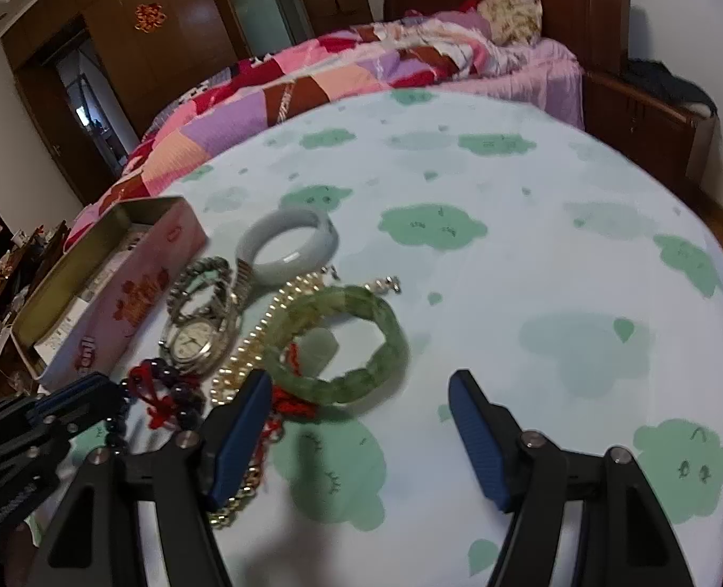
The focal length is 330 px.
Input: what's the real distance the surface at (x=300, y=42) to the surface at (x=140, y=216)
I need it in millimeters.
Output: around 3630 millimeters
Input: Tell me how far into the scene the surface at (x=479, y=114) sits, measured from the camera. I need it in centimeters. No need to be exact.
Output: around 29 centimeters
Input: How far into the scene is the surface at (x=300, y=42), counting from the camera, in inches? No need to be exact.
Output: around 107 inches
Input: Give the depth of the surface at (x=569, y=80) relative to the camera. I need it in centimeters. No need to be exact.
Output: around 85 centimeters
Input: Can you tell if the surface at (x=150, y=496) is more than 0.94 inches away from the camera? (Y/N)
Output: Y
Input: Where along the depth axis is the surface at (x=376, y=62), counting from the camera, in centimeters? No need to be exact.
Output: around 85 centimeters
